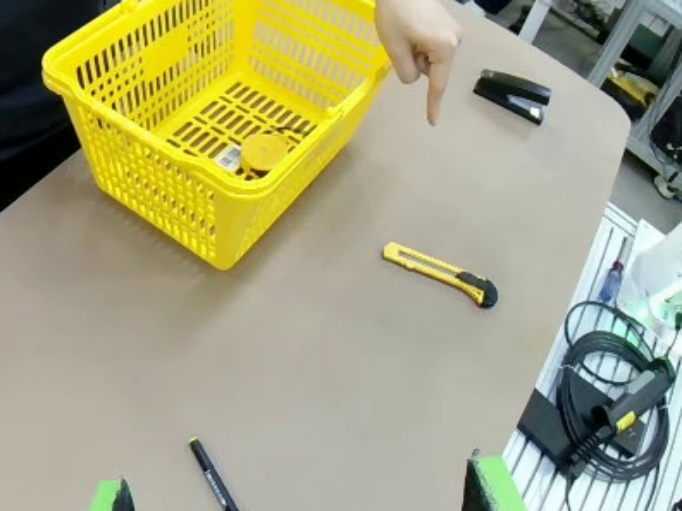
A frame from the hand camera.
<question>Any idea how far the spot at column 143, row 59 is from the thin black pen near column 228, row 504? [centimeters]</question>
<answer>47.1 cm.</answer>
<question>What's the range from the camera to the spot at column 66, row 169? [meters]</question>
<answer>0.677 m.</answer>
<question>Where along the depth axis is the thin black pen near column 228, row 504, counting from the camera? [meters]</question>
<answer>0.519 m.</answer>
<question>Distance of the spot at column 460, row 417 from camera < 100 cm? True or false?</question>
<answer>True.</answer>
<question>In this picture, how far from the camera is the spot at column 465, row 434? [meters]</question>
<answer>0.624 m.</answer>
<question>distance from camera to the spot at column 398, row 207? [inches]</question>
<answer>30.3 in.</answer>
